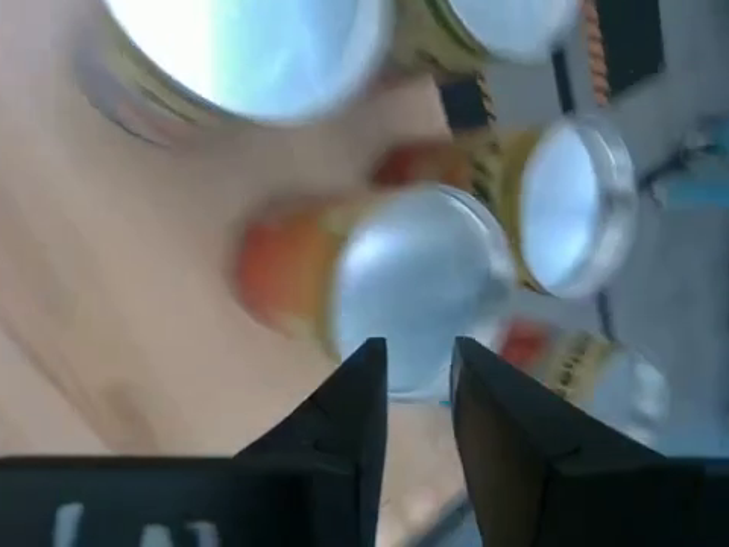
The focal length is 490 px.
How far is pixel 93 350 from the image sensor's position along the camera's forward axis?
0.194 metres

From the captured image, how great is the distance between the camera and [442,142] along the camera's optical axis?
8.62 inches

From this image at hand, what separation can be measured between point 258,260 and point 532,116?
166.2cm

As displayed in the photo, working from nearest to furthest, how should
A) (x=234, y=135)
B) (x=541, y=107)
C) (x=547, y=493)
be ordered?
(x=547, y=493)
(x=234, y=135)
(x=541, y=107)

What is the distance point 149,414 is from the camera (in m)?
0.208

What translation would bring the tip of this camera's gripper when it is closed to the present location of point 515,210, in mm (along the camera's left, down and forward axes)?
(-41, -41, 64)

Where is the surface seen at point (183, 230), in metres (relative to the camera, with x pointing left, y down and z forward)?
(0.074, -0.018, 0.201)

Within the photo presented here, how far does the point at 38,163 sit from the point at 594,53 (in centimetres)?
201.3

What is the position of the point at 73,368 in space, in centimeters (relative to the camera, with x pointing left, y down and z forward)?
(11.5, 3.8, 19.5)

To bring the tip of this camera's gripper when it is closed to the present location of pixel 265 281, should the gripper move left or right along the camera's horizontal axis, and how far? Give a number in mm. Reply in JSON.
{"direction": "left", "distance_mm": 50}

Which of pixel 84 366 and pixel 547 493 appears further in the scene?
pixel 84 366

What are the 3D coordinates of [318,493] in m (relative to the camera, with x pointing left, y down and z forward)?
(0.004, 0.019, 0.042)

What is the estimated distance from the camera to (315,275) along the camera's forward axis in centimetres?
15.1

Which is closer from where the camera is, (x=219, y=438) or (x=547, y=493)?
(x=547, y=493)

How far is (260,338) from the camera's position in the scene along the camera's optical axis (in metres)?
0.225

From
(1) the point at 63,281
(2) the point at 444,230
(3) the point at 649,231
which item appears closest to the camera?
(2) the point at 444,230

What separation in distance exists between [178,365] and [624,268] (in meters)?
2.193

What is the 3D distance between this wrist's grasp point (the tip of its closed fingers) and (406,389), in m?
0.047

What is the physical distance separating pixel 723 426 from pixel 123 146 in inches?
136.69

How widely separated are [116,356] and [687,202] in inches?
102.56

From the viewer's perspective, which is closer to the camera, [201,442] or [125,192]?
[125,192]

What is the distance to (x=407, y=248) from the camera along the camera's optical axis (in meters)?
0.146

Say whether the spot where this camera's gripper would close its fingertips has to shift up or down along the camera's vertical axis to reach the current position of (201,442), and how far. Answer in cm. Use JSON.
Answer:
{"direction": "down", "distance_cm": 5.7}

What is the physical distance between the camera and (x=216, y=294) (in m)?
0.212

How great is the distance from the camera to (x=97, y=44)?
0.578 feet

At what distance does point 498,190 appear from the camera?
0.178 metres

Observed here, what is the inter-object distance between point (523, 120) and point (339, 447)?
1736 mm
